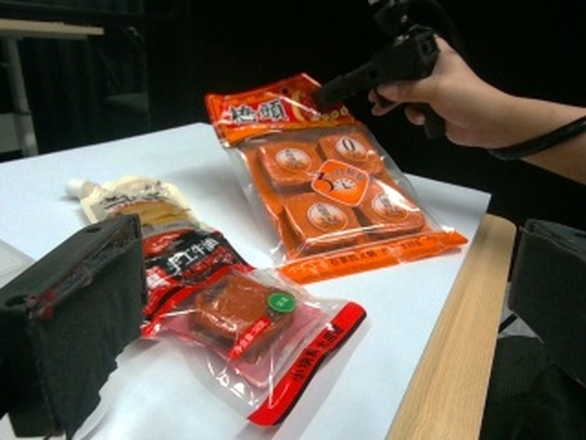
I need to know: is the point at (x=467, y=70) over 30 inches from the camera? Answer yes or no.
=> no
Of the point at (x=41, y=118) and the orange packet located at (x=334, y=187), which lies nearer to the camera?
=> the orange packet located at (x=334, y=187)
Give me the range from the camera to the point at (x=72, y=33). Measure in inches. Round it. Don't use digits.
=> forty-nine inches
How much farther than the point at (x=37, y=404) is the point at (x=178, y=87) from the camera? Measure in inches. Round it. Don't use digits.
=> sixty inches
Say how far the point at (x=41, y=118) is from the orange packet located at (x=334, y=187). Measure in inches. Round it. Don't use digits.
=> ninety-two inches
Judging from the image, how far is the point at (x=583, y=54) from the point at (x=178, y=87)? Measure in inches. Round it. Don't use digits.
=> fifty-two inches
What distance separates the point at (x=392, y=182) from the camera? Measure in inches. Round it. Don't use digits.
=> sixteen inches
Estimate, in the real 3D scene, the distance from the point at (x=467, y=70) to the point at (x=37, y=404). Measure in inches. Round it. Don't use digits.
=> seventeen inches
